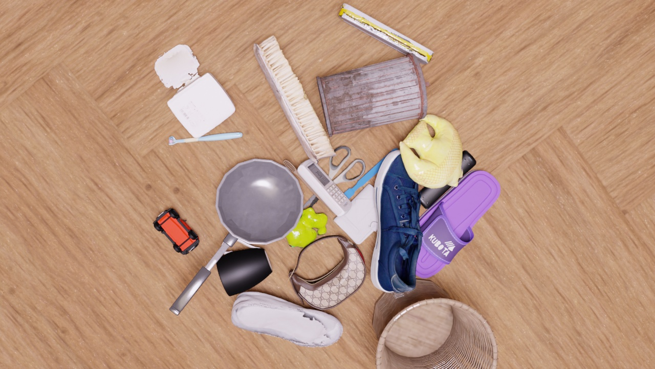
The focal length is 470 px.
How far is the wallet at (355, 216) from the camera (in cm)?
100.6
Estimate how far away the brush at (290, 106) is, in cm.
94.8
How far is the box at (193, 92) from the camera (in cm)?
94.2
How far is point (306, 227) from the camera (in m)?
0.984
